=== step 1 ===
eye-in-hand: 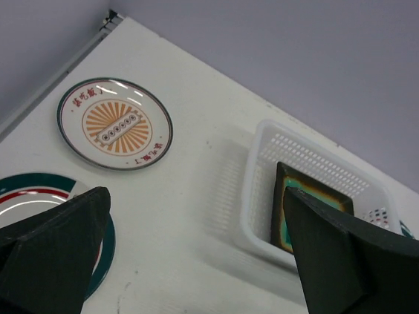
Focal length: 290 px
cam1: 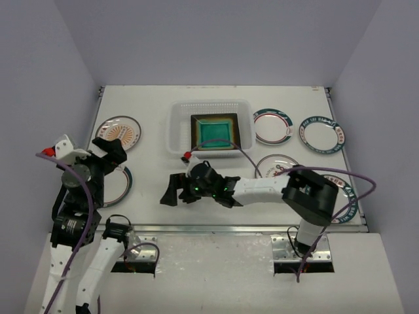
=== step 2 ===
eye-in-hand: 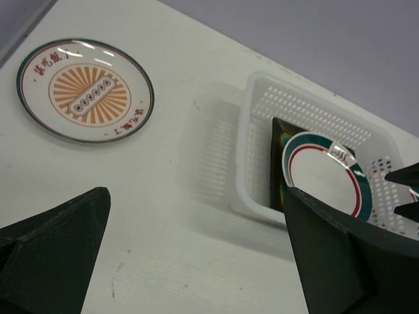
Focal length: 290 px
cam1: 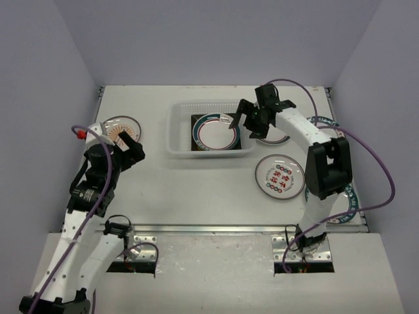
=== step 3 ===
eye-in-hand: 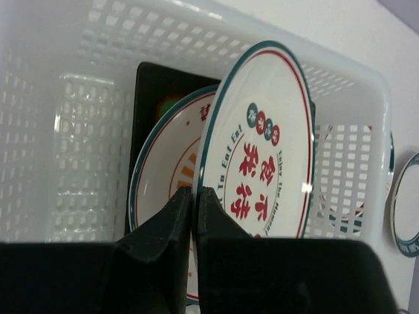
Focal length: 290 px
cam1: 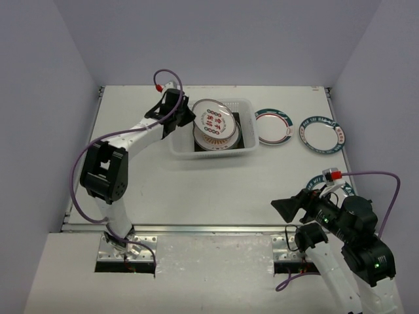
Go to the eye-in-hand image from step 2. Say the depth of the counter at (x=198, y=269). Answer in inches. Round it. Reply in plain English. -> The distance between the lens and the counter at (x=198, y=269) is 16 inches.
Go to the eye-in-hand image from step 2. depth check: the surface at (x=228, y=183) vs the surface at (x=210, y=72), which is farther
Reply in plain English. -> Given the surface at (x=228, y=183) and the surface at (x=210, y=72), the farther one from the lens is the surface at (x=210, y=72).
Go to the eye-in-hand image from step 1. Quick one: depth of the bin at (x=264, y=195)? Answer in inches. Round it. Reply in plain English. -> Along the camera's viewing axis, the bin at (x=264, y=195) is 23 inches out.
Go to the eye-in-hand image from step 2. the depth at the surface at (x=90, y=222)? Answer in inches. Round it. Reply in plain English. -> Looking through the camera, the surface at (x=90, y=222) is about 5 inches away.
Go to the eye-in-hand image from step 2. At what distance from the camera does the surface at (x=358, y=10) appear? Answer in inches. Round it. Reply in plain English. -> Seen from the camera, the surface at (x=358, y=10) lies at a depth of 23 inches.
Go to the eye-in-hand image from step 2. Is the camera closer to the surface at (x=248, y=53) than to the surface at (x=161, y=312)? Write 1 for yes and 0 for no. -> 0
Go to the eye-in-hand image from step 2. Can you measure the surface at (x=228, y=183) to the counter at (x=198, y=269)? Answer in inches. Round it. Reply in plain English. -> The distance from the surface at (x=228, y=183) to the counter at (x=198, y=269) is 6 inches.
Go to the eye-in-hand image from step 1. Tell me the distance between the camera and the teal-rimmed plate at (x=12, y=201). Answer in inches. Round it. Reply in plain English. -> Looking through the camera, the teal-rimmed plate at (x=12, y=201) is about 15 inches away.
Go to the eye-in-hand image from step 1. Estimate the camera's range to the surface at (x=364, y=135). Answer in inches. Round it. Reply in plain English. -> The surface at (x=364, y=135) lies at roughly 30 inches from the camera.
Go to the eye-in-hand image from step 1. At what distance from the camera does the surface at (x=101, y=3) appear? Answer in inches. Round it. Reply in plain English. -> The camera is separated from the surface at (x=101, y=3) by 24 inches.
